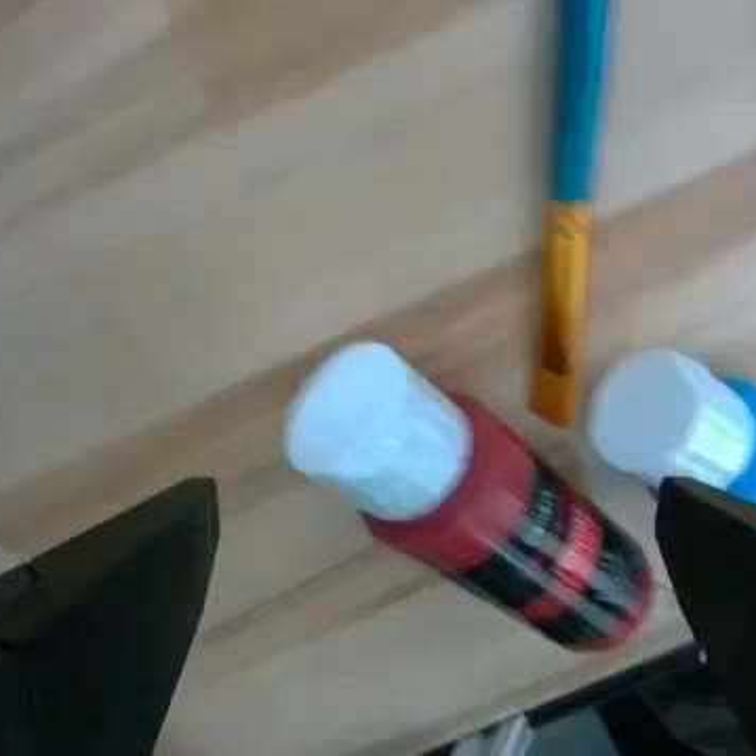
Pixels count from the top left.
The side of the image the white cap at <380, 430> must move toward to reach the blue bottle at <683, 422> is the right.
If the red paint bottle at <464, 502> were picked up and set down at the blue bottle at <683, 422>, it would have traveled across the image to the right.
